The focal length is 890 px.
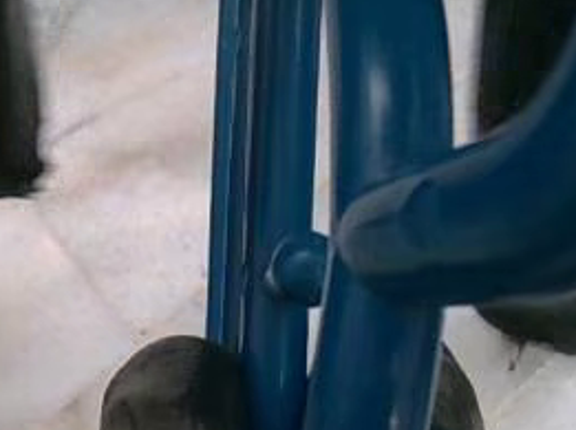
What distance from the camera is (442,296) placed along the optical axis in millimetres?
62

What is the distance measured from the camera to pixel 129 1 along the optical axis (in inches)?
34.91

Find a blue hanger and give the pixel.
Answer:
[340, 230]

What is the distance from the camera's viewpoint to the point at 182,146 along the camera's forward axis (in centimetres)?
84.3

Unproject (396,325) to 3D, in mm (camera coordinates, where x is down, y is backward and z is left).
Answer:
(8, -61, -7)

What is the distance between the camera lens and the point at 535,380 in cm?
74.9

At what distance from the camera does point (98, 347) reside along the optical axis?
2.559 ft

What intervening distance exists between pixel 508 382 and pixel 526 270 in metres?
0.72

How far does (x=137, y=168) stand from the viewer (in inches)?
32.91

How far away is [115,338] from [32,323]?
3.17 inches

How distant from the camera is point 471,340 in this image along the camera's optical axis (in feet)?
2.51

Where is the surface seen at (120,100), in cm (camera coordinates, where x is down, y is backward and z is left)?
(-10.9, -85.7, 16.1)

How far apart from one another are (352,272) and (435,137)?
1.2 cm

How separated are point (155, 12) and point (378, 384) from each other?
859mm

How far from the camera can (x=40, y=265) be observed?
805 mm
